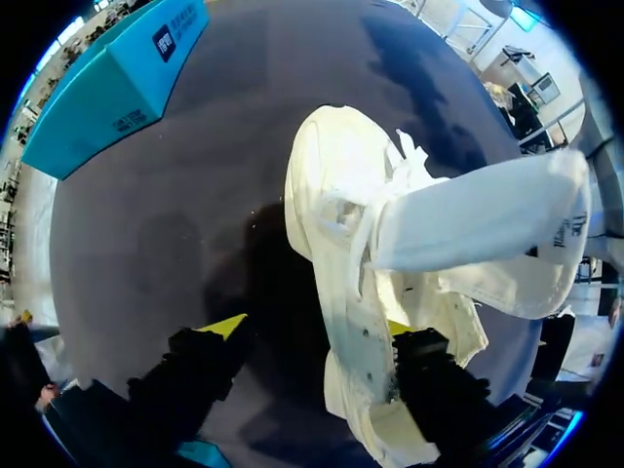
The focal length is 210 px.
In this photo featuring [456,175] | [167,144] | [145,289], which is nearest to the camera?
[145,289]

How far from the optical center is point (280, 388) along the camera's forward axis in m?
0.15

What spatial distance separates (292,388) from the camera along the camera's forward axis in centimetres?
15.5

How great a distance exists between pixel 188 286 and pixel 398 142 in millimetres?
256

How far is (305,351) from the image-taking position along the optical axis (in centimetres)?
16.1

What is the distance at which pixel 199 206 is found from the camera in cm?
16.9

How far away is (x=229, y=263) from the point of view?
16.5cm

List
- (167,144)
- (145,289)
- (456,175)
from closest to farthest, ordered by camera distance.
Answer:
(145,289), (167,144), (456,175)

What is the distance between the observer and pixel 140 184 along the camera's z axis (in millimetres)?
166

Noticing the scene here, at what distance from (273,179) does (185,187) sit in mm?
88

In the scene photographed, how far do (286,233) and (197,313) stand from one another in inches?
4.30

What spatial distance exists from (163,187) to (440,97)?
1.292ft

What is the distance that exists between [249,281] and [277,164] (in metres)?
0.11

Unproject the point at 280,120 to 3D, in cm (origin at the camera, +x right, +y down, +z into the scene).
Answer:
(-3.1, -12.2, 18.6)

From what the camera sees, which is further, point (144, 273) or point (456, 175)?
point (456, 175)

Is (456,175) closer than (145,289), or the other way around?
(145,289)

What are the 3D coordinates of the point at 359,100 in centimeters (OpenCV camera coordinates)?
(5.8, -16.2, 19.8)

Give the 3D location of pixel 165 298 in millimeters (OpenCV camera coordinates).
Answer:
(-138, 57, 155)

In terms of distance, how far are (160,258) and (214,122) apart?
6.01 inches

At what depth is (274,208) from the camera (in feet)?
0.57

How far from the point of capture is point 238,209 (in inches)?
6.76

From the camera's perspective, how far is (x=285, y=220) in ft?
0.57
